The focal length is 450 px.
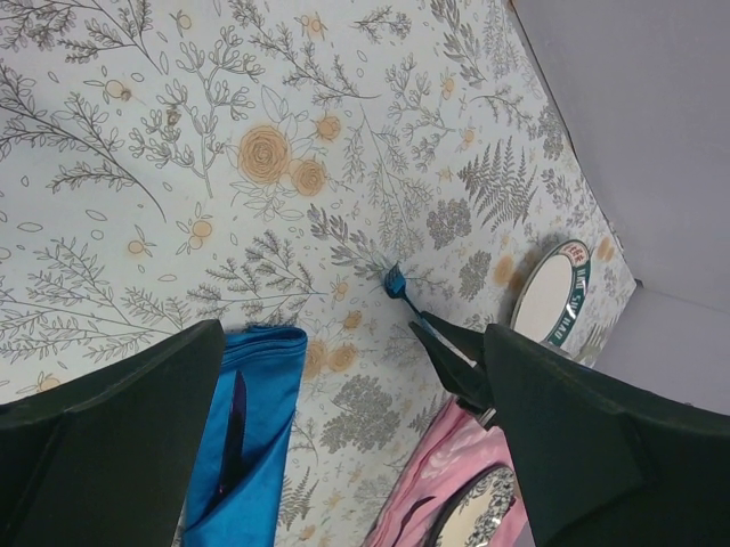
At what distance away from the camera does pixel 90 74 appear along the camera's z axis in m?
0.229

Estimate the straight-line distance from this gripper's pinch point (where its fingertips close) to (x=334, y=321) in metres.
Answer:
0.253

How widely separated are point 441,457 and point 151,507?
1.791 ft

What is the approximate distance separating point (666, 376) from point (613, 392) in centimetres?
97.5

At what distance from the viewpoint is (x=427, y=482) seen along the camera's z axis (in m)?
0.589

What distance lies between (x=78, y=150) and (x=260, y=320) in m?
0.169

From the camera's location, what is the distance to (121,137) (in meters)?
0.248

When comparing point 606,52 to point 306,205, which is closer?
point 306,205

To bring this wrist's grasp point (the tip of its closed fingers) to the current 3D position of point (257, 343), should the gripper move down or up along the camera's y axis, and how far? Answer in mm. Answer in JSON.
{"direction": "down", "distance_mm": 32}

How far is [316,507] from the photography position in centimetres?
47.6

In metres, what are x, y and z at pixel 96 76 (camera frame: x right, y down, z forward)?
(-0.136, -0.105, 0.231)

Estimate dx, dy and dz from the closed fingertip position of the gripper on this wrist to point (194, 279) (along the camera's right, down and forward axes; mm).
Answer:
(-108, -17, 154)

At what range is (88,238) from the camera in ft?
0.834

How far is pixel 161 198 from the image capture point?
0.894ft

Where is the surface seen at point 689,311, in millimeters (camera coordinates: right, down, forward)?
(669, 68, 887)

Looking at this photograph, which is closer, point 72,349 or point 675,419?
point 675,419

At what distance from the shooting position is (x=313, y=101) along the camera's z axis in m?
0.315

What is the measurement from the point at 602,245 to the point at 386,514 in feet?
1.762

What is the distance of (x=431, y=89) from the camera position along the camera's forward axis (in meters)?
0.382

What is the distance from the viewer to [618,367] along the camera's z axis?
0.921 m

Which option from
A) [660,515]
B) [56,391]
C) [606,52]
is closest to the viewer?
[660,515]

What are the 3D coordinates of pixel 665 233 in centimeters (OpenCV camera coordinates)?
(47.5, -6.9, 67.9)

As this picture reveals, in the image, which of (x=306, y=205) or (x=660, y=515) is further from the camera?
(x=306, y=205)

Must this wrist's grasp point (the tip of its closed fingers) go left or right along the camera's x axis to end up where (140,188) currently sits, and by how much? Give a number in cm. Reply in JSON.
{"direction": "left", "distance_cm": 12.6}

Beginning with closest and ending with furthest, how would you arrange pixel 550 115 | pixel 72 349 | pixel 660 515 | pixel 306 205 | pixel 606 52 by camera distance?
1. pixel 660 515
2. pixel 72 349
3. pixel 306 205
4. pixel 606 52
5. pixel 550 115

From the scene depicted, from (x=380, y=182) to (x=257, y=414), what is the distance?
0.715 feet

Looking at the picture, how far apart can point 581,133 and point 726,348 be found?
587mm
